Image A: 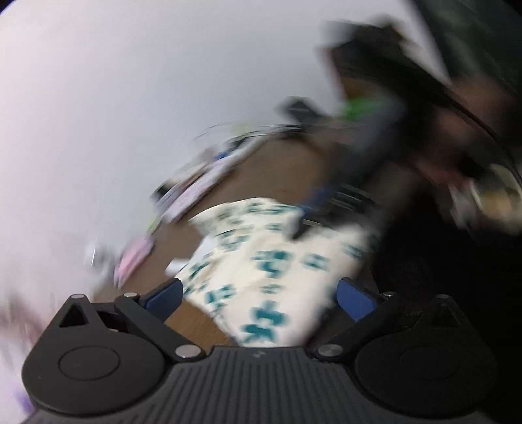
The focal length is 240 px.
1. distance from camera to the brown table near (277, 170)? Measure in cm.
45.4 centimeters or so.
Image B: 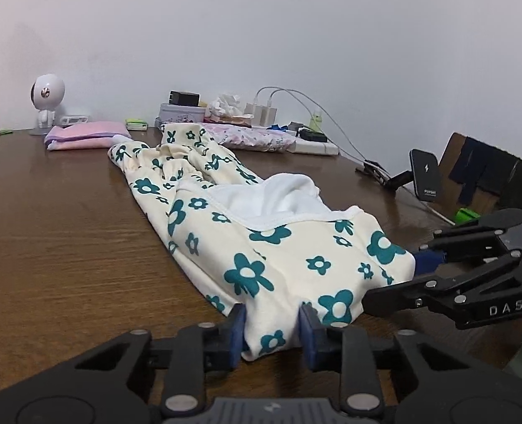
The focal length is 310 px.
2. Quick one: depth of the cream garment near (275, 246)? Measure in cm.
Roughly 19.5 centimeters.
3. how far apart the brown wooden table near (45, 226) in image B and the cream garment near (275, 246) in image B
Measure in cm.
My estimate is 18.9 centimeters.
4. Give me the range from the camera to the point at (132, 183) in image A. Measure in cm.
Maybe 74.9 centimeters.
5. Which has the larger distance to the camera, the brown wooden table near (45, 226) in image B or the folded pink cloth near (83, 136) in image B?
My answer is the folded pink cloth.
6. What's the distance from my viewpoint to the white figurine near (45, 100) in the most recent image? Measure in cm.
Depth: 48.0 centimeters.
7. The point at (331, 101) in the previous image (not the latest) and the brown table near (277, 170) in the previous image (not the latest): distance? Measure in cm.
I'd say 80.3 centimeters.
